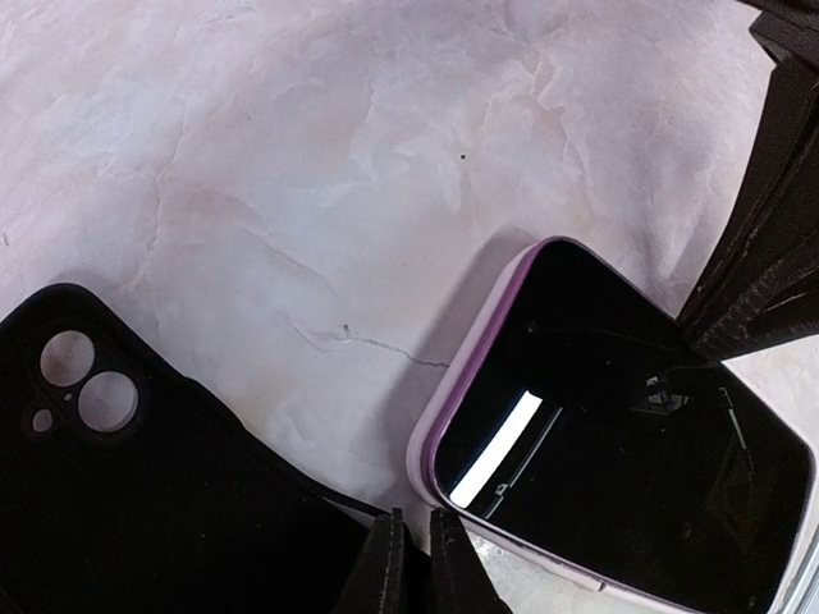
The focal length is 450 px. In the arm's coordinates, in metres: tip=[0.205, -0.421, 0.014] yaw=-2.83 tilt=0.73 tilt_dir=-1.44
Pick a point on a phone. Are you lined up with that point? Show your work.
Phone: pixel (609, 454)
Going straight down, the gripper lands at: (410, 523)
Gap right in the image ~ 0.046 m
Gap up in the image ~ 0.016 m
Image right, in the arm's axes = (cos(yaw), sin(yaw)) = (cos(-2.83), sin(-2.83)) = (-0.952, -0.307)
Image up, in the arm's axes = (-sin(yaw), cos(yaw)) = (0.307, -0.952)
Move = gap right * image right + gap up * image up = 0.046 * (-0.952, -0.307) + 0.016 * (0.307, -0.952) = (-0.039, -0.029) m
New position = tip + move = (0.205, -0.421) + (-0.039, -0.029) = (0.166, -0.450) m
Distance to move = sqrt((-0.039)**2 + (-0.029)**2) = 0.049 m
Lined up (within 0.02 m)? 0.049 >= 0.02, so no
